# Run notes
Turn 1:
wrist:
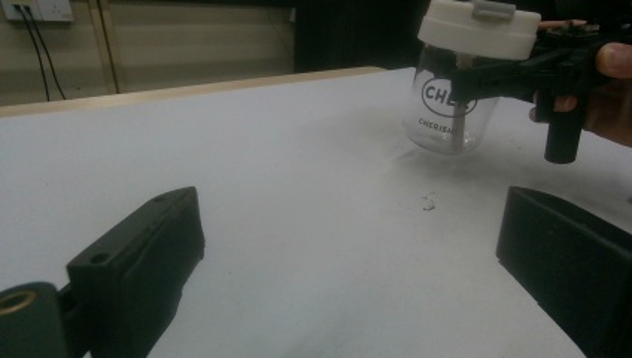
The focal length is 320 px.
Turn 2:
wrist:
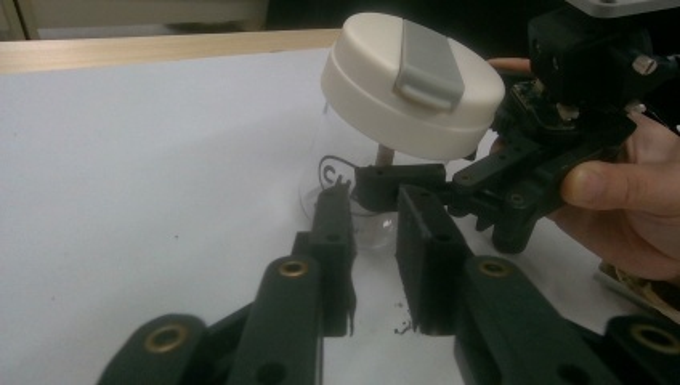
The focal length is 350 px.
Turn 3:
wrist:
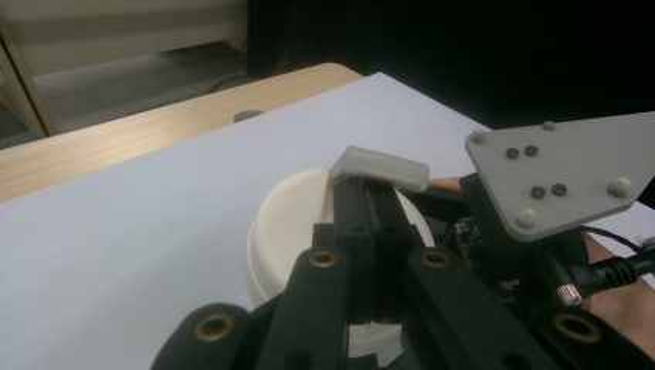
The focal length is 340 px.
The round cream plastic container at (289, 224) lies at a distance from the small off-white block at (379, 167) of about 2.0 inches.
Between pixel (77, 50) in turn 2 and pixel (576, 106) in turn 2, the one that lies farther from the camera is pixel (77, 50) in turn 2.
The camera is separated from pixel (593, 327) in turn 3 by 2.2 inches.
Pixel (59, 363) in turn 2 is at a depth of 5.3 inches.
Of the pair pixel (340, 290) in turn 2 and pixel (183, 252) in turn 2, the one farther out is pixel (183, 252) in turn 2.
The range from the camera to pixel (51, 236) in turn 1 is 7.5 inches.
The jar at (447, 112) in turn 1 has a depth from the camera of 10.4 inches.
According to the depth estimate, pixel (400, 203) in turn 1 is 10.0 inches from the camera.
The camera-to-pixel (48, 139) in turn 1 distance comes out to 11.1 inches.
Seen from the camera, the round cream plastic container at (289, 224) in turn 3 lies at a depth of 5.4 inches.
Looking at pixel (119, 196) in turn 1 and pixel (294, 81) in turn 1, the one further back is pixel (294, 81) in turn 1.
